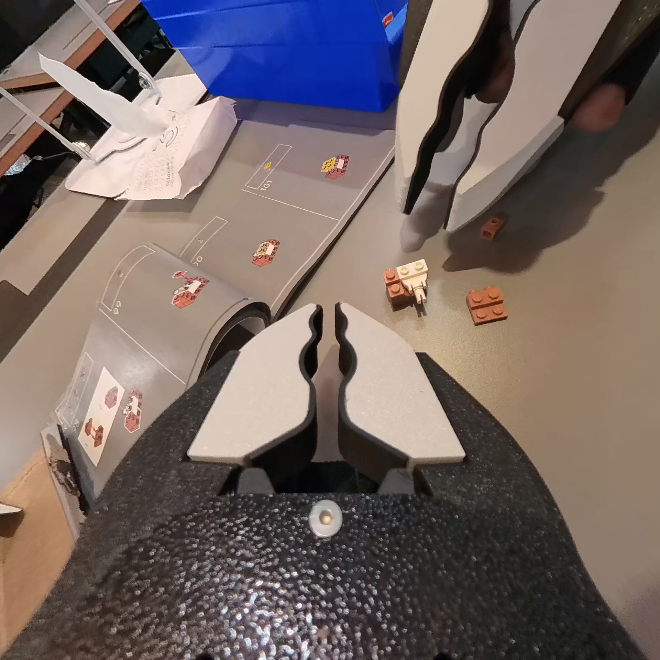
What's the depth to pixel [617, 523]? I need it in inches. 4.1
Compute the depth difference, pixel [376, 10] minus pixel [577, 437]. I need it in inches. 2.2
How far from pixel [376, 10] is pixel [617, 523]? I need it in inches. 11.5
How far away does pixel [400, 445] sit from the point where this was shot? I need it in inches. 2.6
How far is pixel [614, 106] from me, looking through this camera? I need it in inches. 4.5
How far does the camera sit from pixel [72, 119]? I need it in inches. 53.6
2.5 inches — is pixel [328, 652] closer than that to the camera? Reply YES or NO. YES
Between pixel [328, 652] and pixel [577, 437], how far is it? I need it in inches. 5.3
